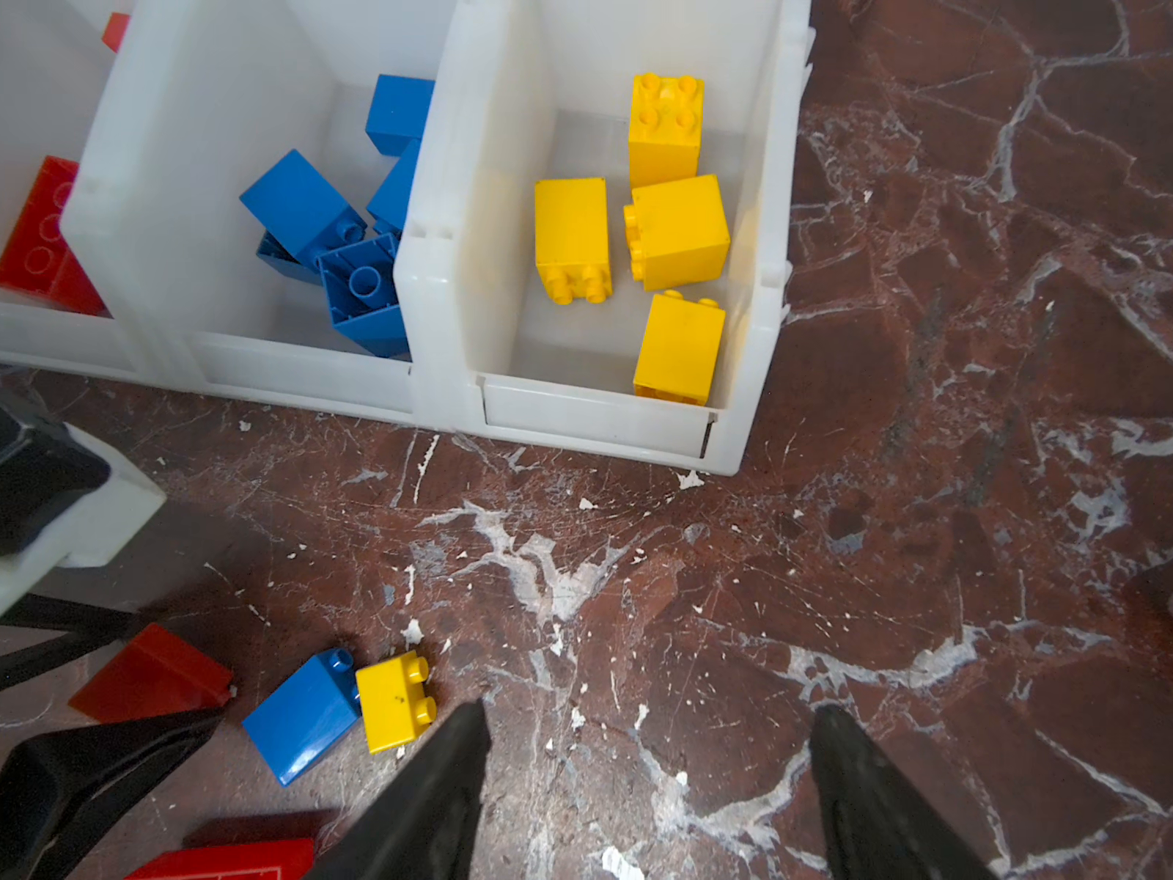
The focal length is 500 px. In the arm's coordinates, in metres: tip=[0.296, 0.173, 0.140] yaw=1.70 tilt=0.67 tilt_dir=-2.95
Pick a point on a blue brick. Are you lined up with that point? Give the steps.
Blue brick: at (311, 710)
Spot straight below the gripper: (652, 624)
Gap right in the picture: about -0.142 m
Gap up in the picture: about -0.029 m
Picture right, in the arm's axes = (cos(yaw), sin(yaw)) = (cos(1.70), sin(1.70)) = (-0.129, 0.992)
Picture up, in the arm's axes = (-sin(yaw), cos(yaw)) = (-0.992, -0.129)
Move = gap right * picture right + gap up * picture up = -0.142 * (-0.129, 0.992) + (-0.029) * (-0.992, -0.129) = (0.047, -0.137) m
Target = tip + move = (0.296, 0.173) + (0.047, -0.137) = (0.343, 0.036) m
Distance to move = sqrt(0.047^2 + (-0.137)^2) = 0.145 m
Lined up (within 0.02 m)? 0.145 >= 0.02, so no
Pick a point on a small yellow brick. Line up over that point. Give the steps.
Small yellow brick: at (668, 99)
Spot straight below the gripper: (652, 624)
Gap right in the picture: about 0.011 m
Gap up in the picture: about 0.213 m
Picture right, in the arm's axes = (cos(yaw), sin(yaw)) = (cos(1.70), sin(1.70)) = (-0.129, 0.992)
Picture up, in the arm's axes = (-sin(yaw), cos(yaw)) = (-0.992, -0.129)
Move = gap right * picture right + gap up * picture up = 0.011 * (-0.129, 0.992) + 0.213 * (-0.992, -0.129) = (-0.213, -0.017) m
Target = tip + move = (0.296, 0.173) + (-0.213, -0.017) = (0.083, 0.156) m
Distance to move = sqrt((-0.213)^2 + (-0.017)^2) = 0.214 m
Already lined up (within 0.02 m)? 0.214 >= 0.02, so no
